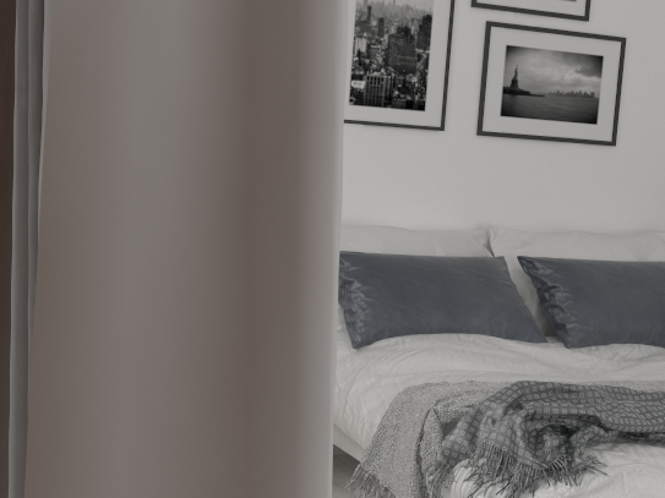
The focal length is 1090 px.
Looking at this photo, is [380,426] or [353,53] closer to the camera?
[380,426]

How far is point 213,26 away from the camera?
29cm

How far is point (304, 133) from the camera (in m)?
0.31

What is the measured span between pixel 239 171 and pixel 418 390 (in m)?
2.98

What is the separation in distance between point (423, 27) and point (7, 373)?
13.4 feet

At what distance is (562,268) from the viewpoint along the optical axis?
14.6 ft

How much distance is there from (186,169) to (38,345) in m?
0.06

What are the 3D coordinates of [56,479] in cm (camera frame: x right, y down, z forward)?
(-7, 6, 26)

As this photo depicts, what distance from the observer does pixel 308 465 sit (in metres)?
0.31

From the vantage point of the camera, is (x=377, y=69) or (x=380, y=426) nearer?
(x=380, y=426)

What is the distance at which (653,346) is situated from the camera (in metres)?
4.39

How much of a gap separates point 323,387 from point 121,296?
0.08 meters

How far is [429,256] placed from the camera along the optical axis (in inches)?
167

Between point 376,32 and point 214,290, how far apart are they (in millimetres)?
4331

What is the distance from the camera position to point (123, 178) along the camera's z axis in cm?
26

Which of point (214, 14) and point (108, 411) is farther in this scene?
point (214, 14)

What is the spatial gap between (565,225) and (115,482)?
4856mm

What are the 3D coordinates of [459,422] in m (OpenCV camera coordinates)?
(0.34, 0.47, 2.94)

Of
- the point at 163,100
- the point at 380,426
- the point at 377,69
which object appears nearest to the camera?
the point at 163,100

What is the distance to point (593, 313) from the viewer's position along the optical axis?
14.0 ft

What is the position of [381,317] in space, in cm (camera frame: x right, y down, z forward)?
(17, 25, 391)

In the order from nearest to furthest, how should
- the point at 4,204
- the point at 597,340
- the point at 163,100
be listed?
the point at 163,100, the point at 4,204, the point at 597,340

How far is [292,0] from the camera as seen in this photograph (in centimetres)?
30
